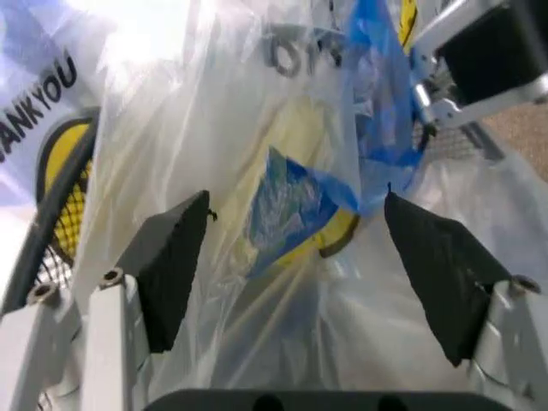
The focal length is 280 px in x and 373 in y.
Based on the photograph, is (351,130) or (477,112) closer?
(477,112)

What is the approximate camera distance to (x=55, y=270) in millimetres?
243

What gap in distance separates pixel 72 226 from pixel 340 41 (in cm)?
23.9

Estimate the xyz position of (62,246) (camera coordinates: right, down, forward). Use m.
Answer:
(-0.181, 0.024, 0.235)

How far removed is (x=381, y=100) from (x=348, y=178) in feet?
0.126

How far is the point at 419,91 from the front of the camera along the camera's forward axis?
0.147 metres

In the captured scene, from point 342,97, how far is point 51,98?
0.292 metres

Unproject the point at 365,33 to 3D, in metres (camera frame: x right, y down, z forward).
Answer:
(0.052, -0.074, 0.155)

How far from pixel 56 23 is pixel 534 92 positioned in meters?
0.379

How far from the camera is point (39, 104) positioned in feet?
0.843

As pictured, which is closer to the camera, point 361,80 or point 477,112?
point 477,112

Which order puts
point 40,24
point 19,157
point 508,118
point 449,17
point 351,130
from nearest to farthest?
point 449,17
point 351,130
point 19,157
point 40,24
point 508,118

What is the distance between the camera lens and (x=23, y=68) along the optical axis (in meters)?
0.262

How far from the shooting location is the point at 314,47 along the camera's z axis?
15.8cm

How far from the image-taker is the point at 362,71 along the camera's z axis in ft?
0.511

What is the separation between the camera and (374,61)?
0.155 m

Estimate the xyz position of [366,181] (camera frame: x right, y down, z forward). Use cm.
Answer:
(5.2, -1.2, 15.5)

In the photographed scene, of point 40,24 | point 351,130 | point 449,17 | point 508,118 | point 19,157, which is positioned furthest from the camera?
point 508,118

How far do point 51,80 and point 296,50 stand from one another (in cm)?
27.3

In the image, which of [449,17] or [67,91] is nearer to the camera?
[449,17]

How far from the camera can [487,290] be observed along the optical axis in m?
0.081

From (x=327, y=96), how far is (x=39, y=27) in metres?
0.297

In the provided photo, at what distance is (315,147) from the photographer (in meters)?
0.154
